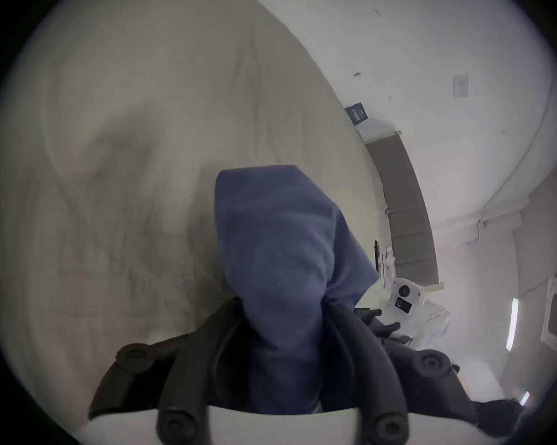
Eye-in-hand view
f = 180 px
Compute the depth of the spot at <320, 136> in camera coordinates.
0.324 meters
Compute the depth of the spot at <420, 137> in camera coordinates.
1.122 meters
Compute the depth of the spot at <342, 110> in camera coordinates.
0.799 meters
Compute the depth of the spot at <346, 91> in camera coordinates.
0.876 meters
Compute the depth of the spot at <382, 124> in camera coordinates.
1.091 meters
